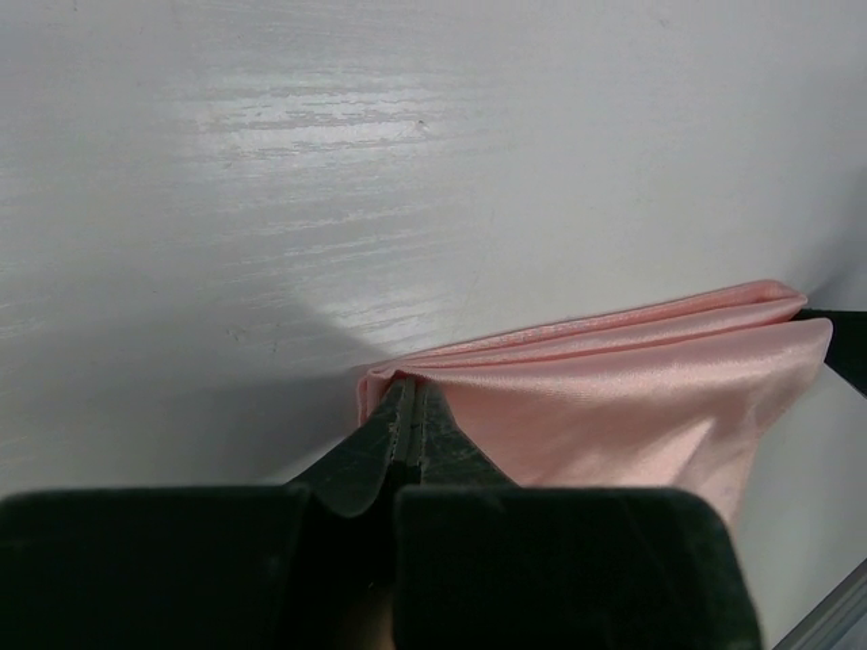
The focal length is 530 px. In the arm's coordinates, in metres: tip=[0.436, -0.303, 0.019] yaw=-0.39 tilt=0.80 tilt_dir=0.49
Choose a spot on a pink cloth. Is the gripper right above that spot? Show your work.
Pink cloth: pixel (664, 393)
Where the gripper would land: (407, 384)
Offset right in the picture ~ 0.113 m
Offset up in the picture ~ -0.028 m
Picture right, in the arm's axes = (cos(yaw), sin(yaw)) = (cos(-0.39), sin(-0.39)) = (0.925, -0.380)
Picture up, in the arm's axes = (-sin(yaw), cos(yaw)) = (0.380, 0.925)
Move = offset right * picture right + offset up * picture up = 0.113 * (0.925, -0.380) + (-0.028) * (0.380, 0.925) = (0.094, -0.069) m
Goal = tip + move = (0.436, -0.303) + (0.094, -0.069) = (0.530, -0.372) m
Length of the move = sqrt(0.094**2 + (-0.069)**2) = 0.117 m
Lined up (within 0.02 m)? 0.117 >= 0.02, so no
